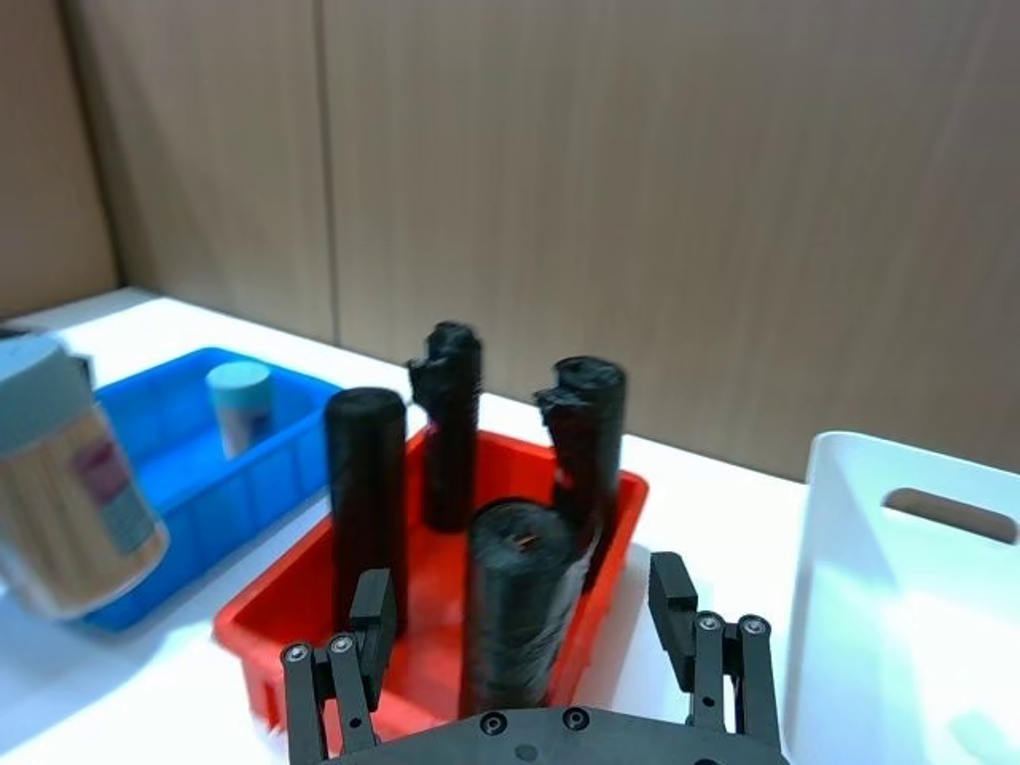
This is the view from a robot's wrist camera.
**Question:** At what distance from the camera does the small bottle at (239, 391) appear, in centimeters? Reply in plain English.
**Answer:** The camera is separated from the small bottle at (239, 391) by 49.7 cm.

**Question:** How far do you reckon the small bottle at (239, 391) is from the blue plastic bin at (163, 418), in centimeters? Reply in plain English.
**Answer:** The segment joining the small bottle at (239, 391) and the blue plastic bin at (163, 418) has a length of 10.9 cm.

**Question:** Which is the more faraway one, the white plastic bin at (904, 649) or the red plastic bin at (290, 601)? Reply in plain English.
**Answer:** Between the white plastic bin at (904, 649) and the red plastic bin at (290, 601), the object deeper in the scene is the white plastic bin.

